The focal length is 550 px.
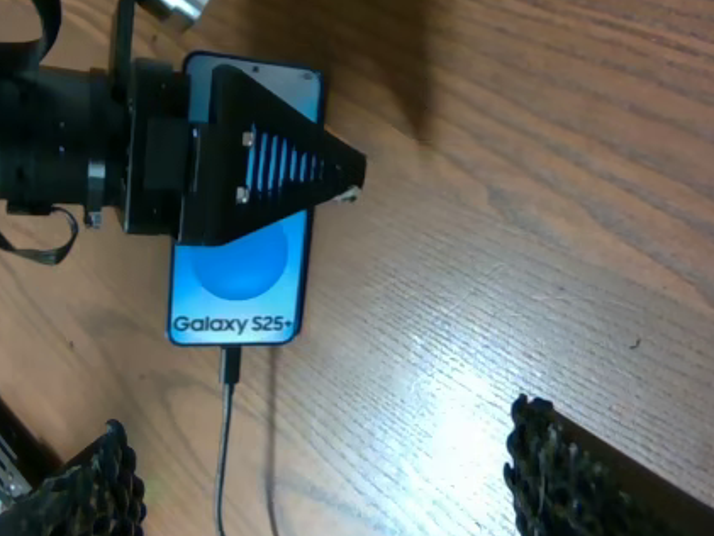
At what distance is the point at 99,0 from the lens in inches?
15.43

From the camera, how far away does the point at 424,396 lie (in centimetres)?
29.3

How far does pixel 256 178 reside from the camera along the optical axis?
219 millimetres

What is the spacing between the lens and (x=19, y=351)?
0.511m

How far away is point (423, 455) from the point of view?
0.298 m

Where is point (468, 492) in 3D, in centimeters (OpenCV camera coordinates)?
(5.6, 11.4, 28.7)

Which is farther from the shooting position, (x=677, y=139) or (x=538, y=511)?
(x=677, y=139)

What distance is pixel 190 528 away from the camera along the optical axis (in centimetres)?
40.4

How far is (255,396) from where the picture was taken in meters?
0.355

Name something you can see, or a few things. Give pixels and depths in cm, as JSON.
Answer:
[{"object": "thin black charger", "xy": [221, 453], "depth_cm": 37.6}]

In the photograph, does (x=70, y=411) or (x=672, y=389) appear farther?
(x=70, y=411)

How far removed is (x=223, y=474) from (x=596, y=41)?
13.31 inches

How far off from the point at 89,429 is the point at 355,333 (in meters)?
0.298

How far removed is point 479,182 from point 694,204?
3.36 inches

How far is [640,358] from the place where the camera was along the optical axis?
24.1 cm

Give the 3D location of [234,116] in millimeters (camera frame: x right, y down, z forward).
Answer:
(-45, -56, 199)

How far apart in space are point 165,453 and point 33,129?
0.294 metres

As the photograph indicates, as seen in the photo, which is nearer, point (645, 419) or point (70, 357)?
point (645, 419)
